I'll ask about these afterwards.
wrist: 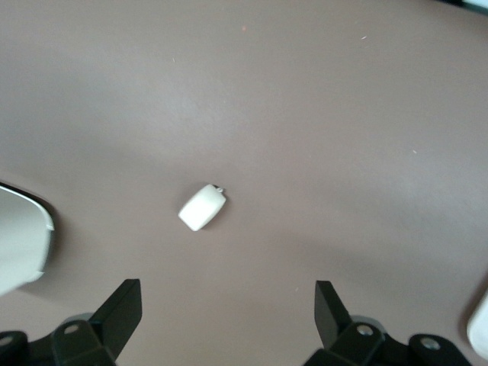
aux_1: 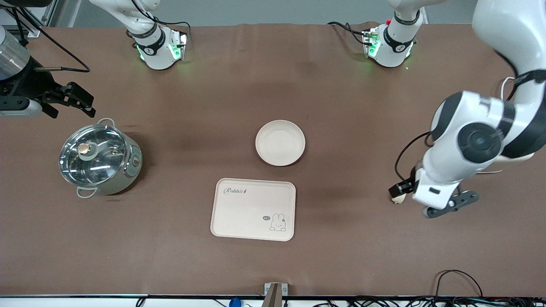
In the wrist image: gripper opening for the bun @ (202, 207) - 0.040 metres.
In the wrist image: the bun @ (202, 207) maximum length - 0.068 metres.
